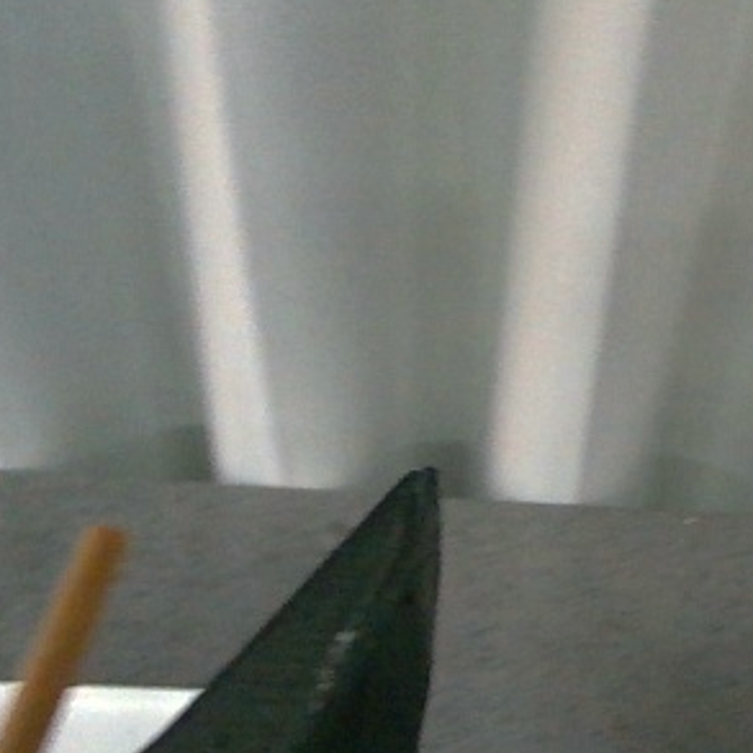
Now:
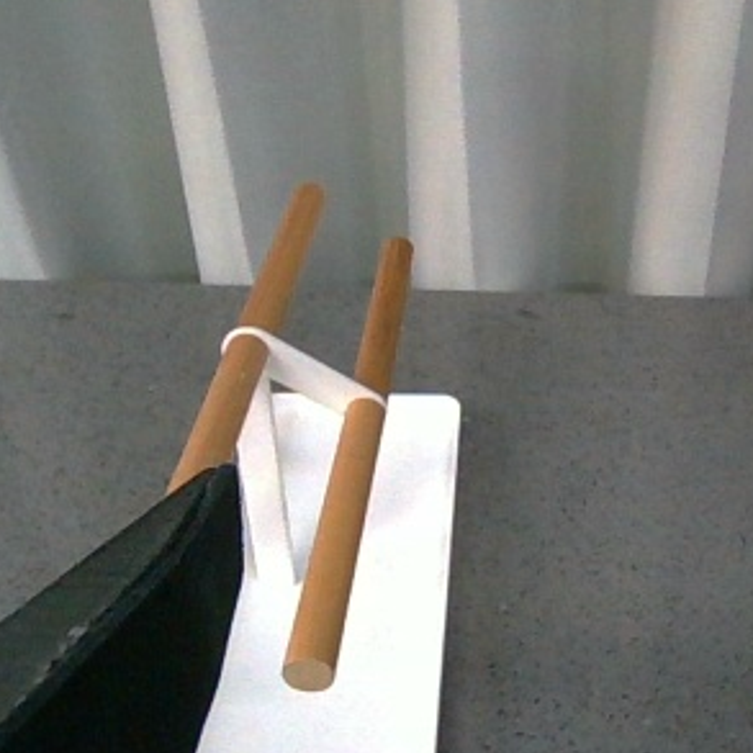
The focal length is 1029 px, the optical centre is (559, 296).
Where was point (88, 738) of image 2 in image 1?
on the gripper
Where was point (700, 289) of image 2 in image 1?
[571, 499]
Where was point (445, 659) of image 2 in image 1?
out of view
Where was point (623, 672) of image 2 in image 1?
out of view
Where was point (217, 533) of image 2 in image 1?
on the gripper
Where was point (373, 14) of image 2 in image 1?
[145, 150]
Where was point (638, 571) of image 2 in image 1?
out of view
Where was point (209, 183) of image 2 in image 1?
out of view
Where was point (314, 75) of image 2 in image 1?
[70, 221]
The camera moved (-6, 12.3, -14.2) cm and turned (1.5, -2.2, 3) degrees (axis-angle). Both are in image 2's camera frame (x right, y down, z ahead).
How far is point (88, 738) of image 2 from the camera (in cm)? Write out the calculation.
Same point in image 1: it moves with the camera, so can't triangulate
Depth by eye ≈ 7.2 cm
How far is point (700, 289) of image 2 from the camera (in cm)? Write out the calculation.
Same point in image 1: (571, 499)
Lens distortion: small
Corrected for the turn = (571, 499) rotated by (-1.5, 2.2, -3) degrees = (622, 525)
Disparity in y = 525 − 289 = 236 px
Pixels from centre = 525 − 296 = 229 px
Depth = (focal length × move down − pixels from centre × move ahead) ÷ disparity = (1029 × 12.3 − 229 × (-14.2)) ÷ 236 = (12656.7 − (-3251.8)) ÷ 236 = 15908.5 ÷ 236 = 67.4 cm
